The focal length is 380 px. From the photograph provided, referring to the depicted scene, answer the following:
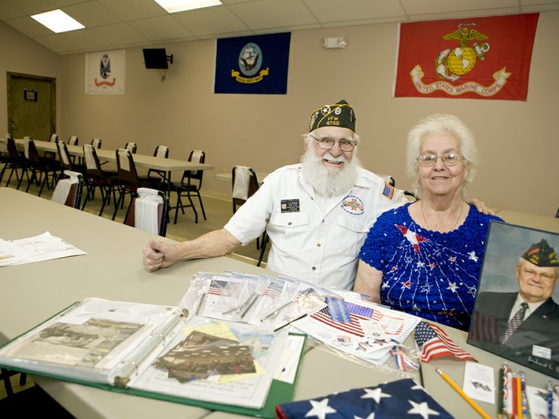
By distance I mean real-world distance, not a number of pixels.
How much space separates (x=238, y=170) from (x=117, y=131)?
7.15 metres

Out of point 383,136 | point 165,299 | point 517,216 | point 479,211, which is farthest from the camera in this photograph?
point 383,136

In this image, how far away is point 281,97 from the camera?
23.1 feet

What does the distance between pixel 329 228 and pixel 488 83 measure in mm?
4407

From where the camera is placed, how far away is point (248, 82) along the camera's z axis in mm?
7427

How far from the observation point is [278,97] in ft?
23.1

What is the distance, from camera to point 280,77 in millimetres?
7000

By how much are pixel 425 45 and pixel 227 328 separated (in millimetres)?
5655

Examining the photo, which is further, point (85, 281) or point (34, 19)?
point (34, 19)

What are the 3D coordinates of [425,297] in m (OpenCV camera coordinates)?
(0.57, 0.34, 1.47)

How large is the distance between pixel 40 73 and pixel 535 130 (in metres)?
12.1

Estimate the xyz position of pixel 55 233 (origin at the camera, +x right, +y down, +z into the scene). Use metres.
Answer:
(-1.07, 0.12, 1.79)

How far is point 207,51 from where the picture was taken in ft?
26.0

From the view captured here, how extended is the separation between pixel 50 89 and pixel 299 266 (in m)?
12.3

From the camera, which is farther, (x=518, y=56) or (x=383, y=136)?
(x=383, y=136)

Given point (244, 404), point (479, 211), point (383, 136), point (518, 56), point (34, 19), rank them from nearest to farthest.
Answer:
point (244, 404) → point (479, 211) → point (518, 56) → point (383, 136) → point (34, 19)

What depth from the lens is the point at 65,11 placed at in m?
8.30

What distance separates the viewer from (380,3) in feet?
17.4

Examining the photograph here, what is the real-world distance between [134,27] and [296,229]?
8190 mm

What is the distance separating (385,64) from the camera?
5.85 metres

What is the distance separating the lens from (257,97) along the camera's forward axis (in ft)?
24.0

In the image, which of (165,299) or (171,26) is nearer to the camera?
(165,299)

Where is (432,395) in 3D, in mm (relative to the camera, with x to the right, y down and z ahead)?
(332, 403, 817)
